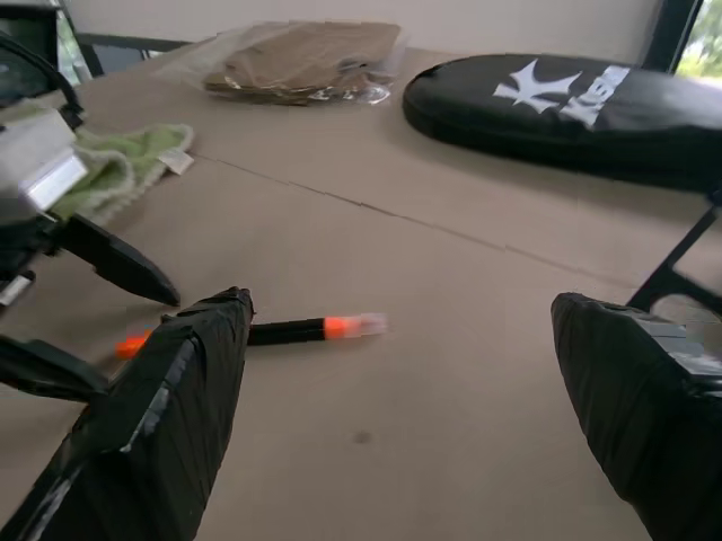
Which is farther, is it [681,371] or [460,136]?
[460,136]

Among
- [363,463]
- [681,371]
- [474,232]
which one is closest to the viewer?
[681,371]

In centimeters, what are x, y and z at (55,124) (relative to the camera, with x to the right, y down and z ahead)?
(-12.9, -6.4, 18.8)

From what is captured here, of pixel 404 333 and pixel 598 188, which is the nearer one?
pixel 404 333

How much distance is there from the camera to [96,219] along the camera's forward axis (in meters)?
0.328

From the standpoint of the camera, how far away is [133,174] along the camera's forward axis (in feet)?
1.203

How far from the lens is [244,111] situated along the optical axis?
1.569 ft

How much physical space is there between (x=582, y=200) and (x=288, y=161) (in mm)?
233

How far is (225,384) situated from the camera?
0.267 ft

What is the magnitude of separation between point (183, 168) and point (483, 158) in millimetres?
256

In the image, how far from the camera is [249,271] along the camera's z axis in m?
0.275

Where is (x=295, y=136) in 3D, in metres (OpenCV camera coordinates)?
(-0.057, -0.128, 0.418)

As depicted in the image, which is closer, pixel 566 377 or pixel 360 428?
pixel 566 377

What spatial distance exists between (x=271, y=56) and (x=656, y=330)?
52.2cm

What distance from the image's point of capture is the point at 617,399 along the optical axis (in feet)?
0.242

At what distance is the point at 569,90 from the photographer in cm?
37.1

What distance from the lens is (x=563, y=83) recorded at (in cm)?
38.4

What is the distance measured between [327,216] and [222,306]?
0.757 ft

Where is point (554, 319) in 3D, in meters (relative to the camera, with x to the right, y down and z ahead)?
(0.046, 0.011, 0.102)

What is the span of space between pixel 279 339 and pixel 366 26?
0.449 m

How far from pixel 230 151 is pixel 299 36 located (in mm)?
216

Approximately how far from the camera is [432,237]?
0.290 metres

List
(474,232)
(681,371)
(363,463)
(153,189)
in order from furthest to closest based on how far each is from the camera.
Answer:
(153,189)
(474,232)
(363,463)
(681,371)
